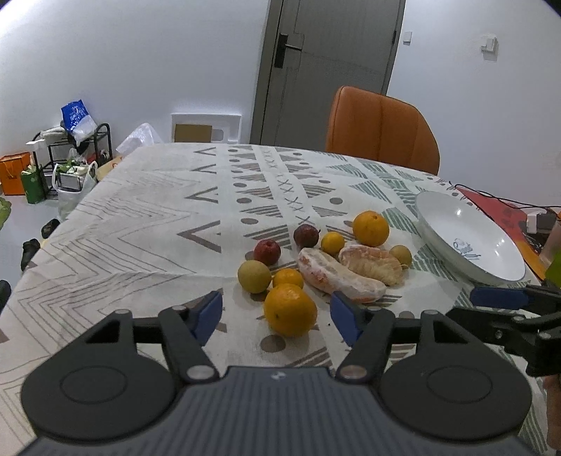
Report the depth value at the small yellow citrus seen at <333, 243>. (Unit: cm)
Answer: 25.4
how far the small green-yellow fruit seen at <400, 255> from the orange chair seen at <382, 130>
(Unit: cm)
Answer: 68.4
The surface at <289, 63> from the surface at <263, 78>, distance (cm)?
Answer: 19.2
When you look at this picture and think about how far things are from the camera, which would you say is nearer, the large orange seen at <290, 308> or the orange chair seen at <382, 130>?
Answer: large orange
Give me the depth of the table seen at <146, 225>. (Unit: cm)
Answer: 24.8
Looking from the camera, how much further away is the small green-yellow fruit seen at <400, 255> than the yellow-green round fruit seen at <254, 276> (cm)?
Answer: 5.1
